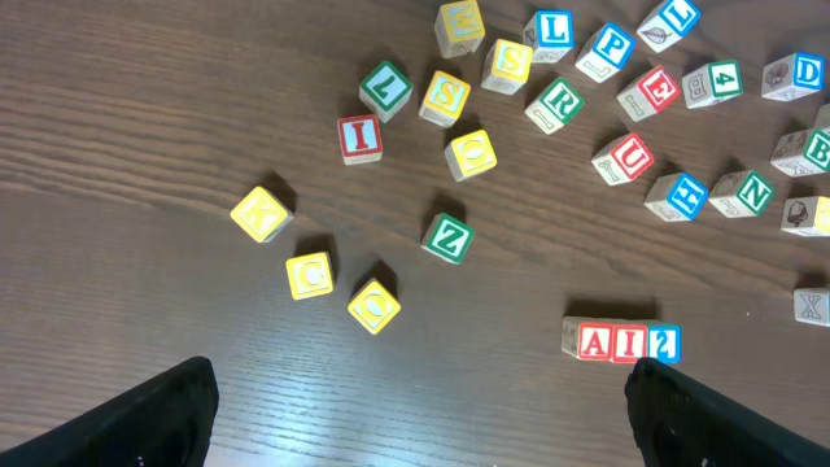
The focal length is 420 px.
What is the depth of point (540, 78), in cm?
36.7
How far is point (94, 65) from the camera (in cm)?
32.0
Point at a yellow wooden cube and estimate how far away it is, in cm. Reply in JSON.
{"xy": [372, 306], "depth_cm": 31.4}
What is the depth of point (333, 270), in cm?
34.0
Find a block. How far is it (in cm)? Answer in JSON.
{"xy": [261, 214], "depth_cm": 30.4}
